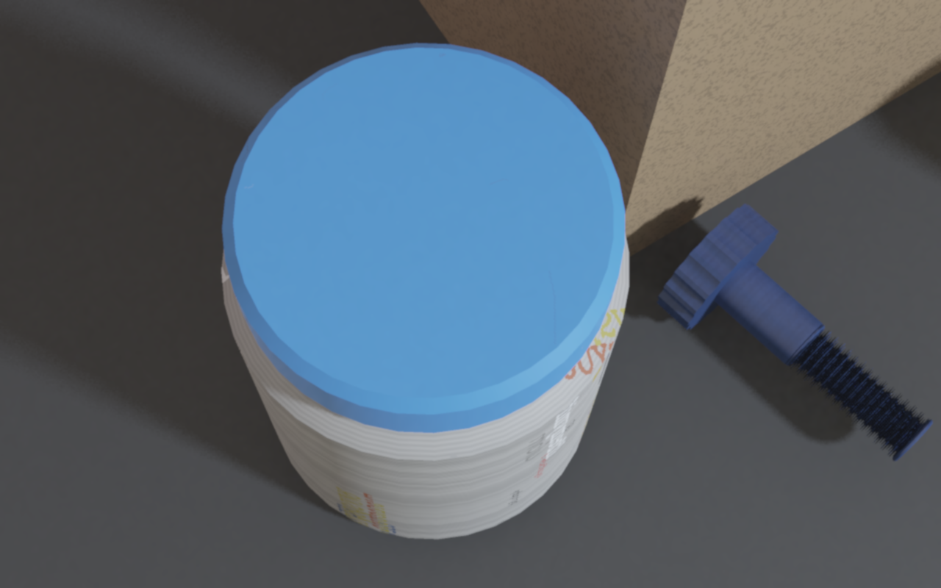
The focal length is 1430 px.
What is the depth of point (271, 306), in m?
0.219
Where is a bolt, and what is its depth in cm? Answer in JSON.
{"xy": [782, 324], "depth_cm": 29.9}
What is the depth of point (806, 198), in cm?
33.1
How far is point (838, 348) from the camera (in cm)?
30.2
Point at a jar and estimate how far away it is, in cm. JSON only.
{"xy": [426, 283], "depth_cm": 22.1}
